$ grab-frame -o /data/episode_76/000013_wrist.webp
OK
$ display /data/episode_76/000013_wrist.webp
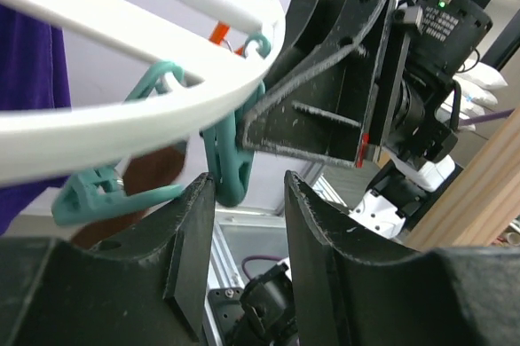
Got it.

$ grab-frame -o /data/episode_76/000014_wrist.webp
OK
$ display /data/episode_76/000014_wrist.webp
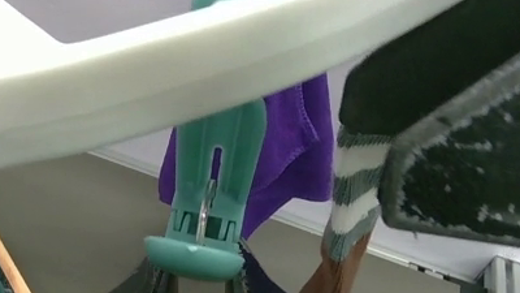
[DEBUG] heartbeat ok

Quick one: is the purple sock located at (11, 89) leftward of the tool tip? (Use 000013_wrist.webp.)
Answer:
Yes
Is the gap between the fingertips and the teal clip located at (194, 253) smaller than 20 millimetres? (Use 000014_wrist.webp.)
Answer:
No
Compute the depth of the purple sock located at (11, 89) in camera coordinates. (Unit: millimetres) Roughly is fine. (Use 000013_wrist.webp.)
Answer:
Around 260 millimetres.
